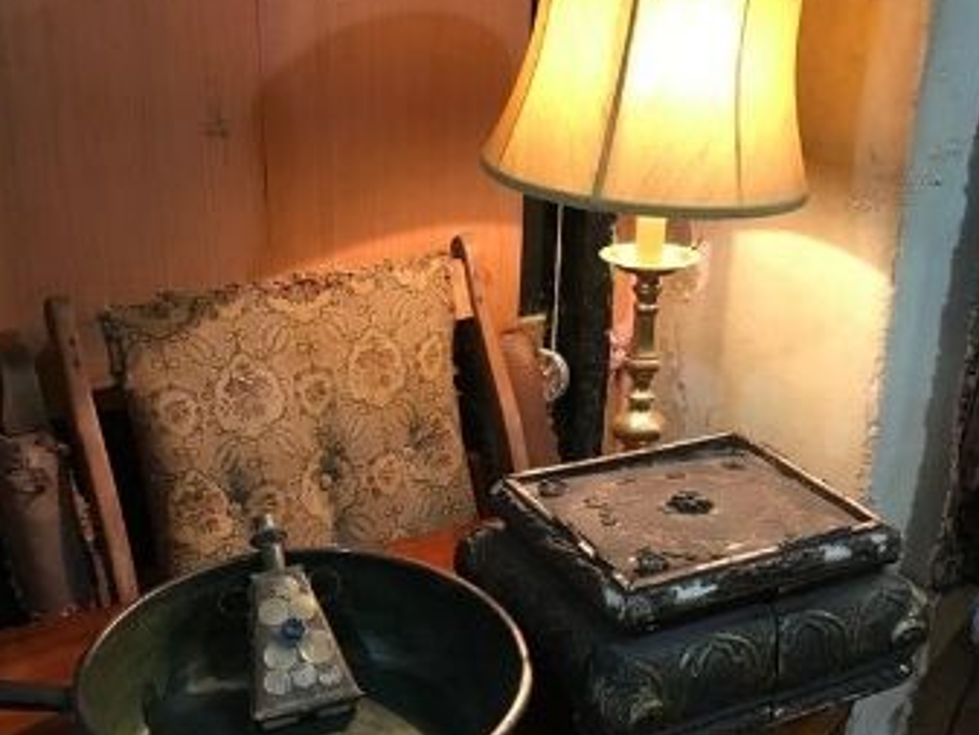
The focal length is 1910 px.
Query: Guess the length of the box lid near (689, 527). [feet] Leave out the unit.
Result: 1.2
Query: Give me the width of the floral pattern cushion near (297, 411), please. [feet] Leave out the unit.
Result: 1.1
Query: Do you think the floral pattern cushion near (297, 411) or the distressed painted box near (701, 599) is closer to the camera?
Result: distressed painted box
